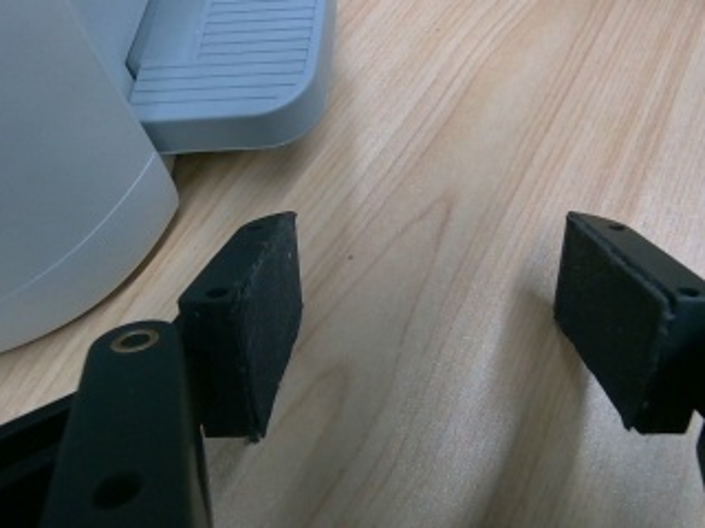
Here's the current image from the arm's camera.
Q: Tell me the distance from the camera to pixel (551, 172). Round it.
A: Close to 12 cm.
Q: Which has the lower depth value, pixel (76, 355) or pixel (651, 377)?
A: Pixel (651, 377), by the look of it.
Q: How far does the camera sit from pixel (192, 216)? Round it.
A: It's about 12 cm away.
Q: How distant is pixel (201, 194) from pixel (523, 344)? Round it.
A: Looks like 9 cm.
Q: Report the depth value at pixel (646, 20). Round it.
A: 14 cm.
Q: How far is pixel (646, 20) away from pixel (651, 377)? Round it.
A: Straight line: 13 cm.
Q: Estimate the camera's range to pixel (201, 194). Round it.
A: The camera is 12 cm from pixel (201, 194).
Q: What is the true 3D distance from pixel (192, 216) to pixel (76, 355)? Round it.
A: Best guess: 4 cm.
